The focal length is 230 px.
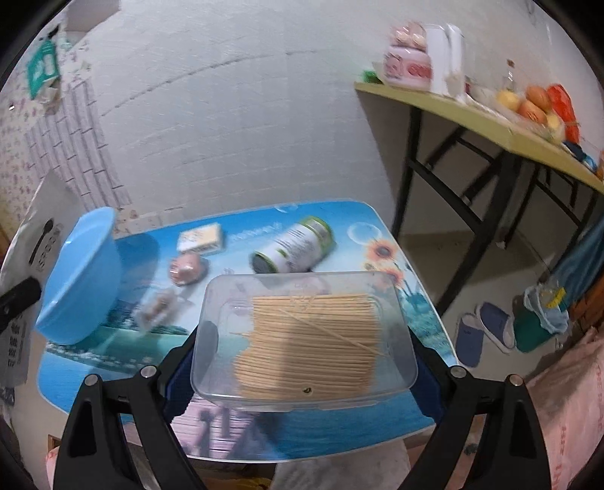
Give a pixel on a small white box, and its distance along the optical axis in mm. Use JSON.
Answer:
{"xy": [199, 237], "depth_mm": 304}

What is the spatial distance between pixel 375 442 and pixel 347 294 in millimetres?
137

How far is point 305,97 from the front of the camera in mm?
583

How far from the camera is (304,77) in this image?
536 millimetres

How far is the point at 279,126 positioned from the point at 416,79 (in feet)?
1.471

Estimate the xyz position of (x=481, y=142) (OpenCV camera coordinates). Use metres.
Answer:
(0.516, -0.337, 0.454)

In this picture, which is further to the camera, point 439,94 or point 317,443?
point 439,94

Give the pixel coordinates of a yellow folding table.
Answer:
(483, 117)

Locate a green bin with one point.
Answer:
[536, 320]

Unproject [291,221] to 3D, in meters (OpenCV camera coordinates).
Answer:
(-0.016, -0.057, 0.353)

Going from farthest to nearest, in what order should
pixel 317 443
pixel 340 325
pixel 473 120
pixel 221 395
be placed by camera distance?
pixel 473 120, pixel 317 443, pixel 340 325, pixel 221 395

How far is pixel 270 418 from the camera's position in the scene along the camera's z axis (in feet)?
0.508

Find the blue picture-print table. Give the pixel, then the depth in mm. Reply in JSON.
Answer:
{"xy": [339, 422], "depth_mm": 150}

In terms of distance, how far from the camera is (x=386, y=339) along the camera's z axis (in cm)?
8.7

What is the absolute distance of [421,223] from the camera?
3.200 ft

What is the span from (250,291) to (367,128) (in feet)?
2.496

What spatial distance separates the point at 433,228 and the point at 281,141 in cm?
82.4

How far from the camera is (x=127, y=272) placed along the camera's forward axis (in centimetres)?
29.5

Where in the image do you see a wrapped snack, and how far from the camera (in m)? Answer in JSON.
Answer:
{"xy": [156, 307], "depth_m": 0.244}

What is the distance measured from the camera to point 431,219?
0.965 meters

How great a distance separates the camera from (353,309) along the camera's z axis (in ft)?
0.319

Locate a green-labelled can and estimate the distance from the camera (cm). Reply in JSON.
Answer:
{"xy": [294, 245], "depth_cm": 24.2}

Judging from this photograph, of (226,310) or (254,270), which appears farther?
(254,270)
